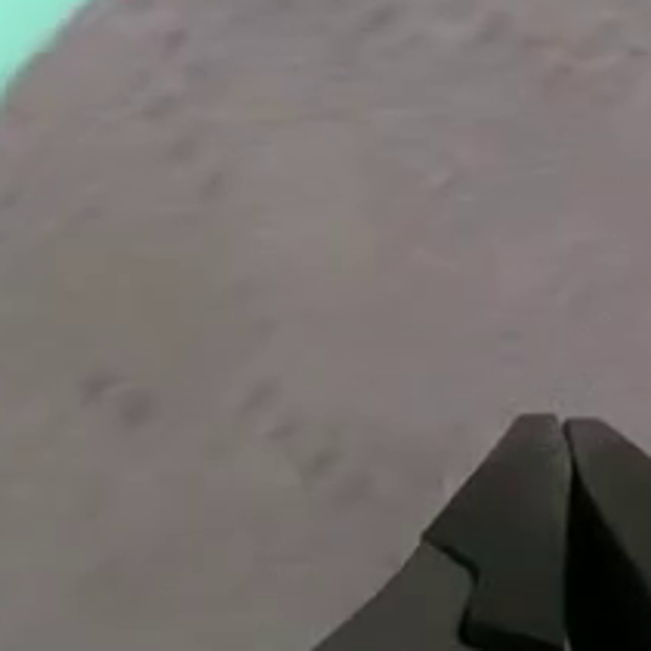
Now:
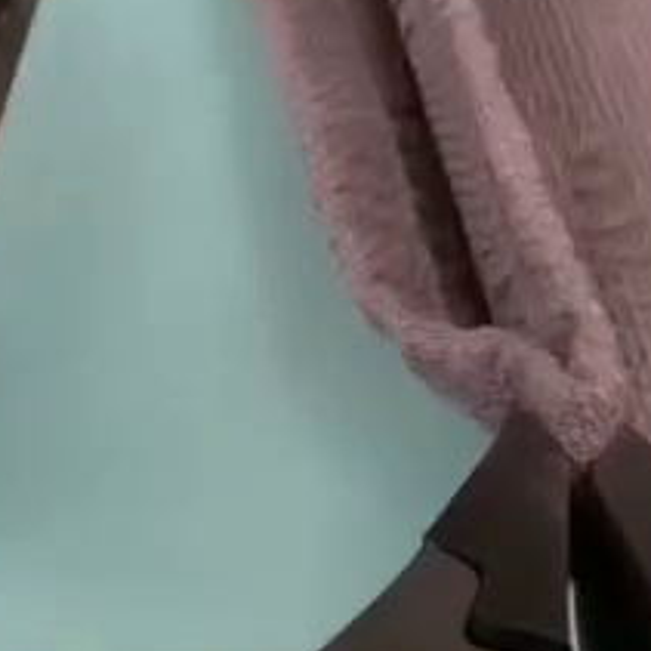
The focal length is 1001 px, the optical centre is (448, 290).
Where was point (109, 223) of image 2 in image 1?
out of view
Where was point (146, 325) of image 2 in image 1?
out of view
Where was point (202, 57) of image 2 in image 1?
out of view
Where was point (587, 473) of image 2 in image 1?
on the gripper
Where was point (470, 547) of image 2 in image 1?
on the gripper
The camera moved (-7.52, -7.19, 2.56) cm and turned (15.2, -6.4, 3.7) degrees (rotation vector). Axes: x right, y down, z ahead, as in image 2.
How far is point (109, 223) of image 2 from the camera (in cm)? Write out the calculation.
Match in image 1: out of view, so can't triangulate
Estimated depth ≈ 17.4 cm
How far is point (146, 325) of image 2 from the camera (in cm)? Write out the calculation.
Match in image 1: out of view, so can't triangulate
Estimated depth ≈ 16.9 cm
